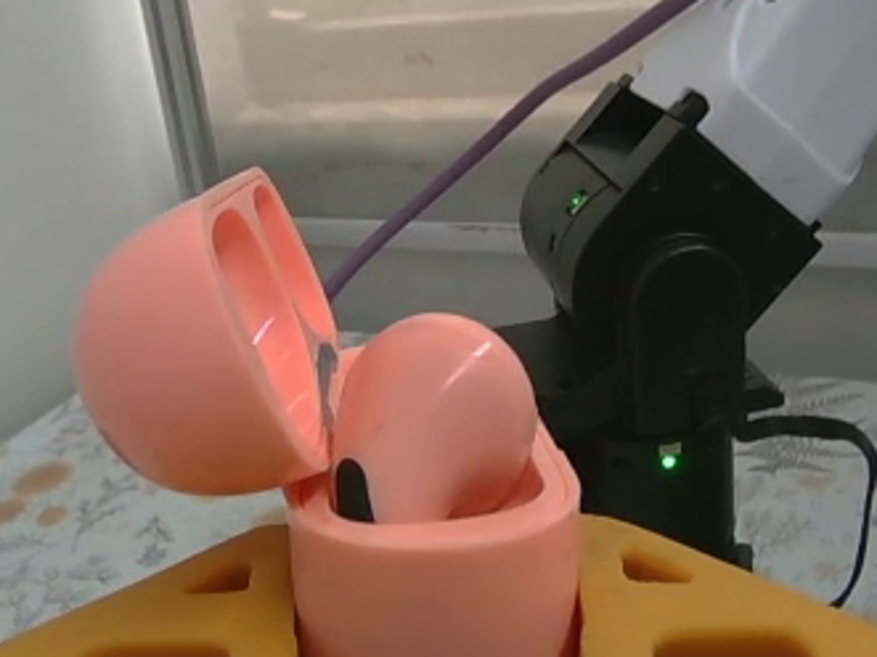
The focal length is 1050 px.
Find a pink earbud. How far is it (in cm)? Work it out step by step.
Pixel: (438, 419)
Endpoints: (335, 419), (536, 419)
Apparent size = 536 - 335 = 201 px
True size ~ 1.5 cm
Distance from the camera = focal length * true size / apparent size = 1050 * 1.5 / 201 = 7.8 cm
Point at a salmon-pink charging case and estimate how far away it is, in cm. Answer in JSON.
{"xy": [438, 623], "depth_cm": 6.6}
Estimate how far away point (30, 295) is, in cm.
86.1
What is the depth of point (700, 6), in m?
0.324
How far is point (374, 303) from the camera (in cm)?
101.0
